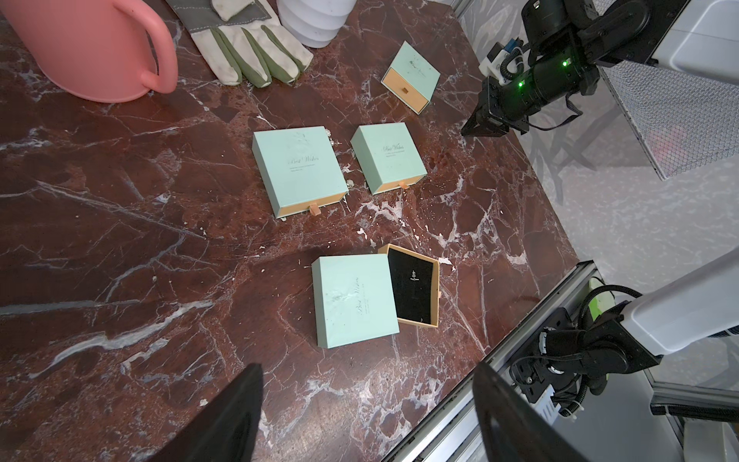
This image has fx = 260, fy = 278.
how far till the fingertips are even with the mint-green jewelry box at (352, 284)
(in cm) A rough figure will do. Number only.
18
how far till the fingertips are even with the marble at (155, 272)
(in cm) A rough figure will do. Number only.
15
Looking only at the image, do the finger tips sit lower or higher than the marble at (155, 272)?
lower
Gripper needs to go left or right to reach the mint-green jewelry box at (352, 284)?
left
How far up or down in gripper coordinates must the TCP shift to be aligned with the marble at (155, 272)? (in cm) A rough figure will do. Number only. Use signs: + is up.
-6
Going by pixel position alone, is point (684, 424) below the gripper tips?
yes
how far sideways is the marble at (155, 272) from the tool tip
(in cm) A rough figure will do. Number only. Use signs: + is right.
-21
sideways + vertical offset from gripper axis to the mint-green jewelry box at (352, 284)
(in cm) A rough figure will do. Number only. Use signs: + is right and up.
[-2, -10]
